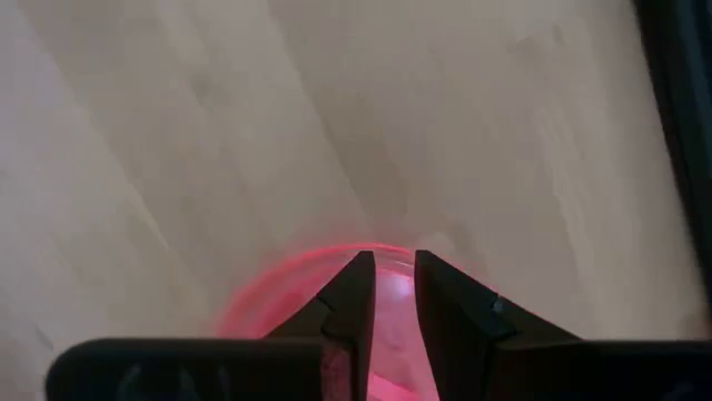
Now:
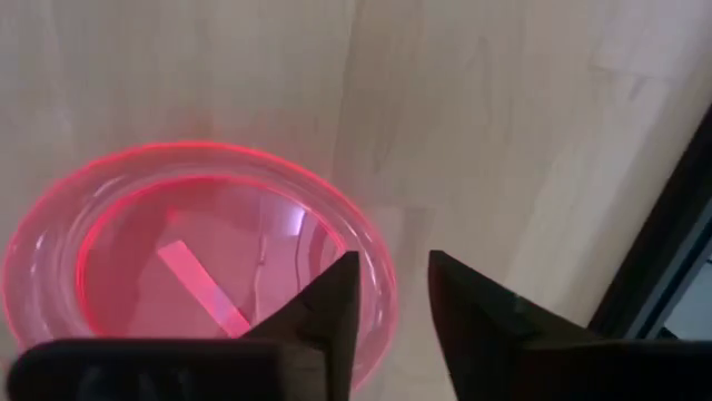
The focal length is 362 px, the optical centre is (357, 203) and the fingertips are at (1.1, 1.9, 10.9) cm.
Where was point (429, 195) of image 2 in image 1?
[456, 213]
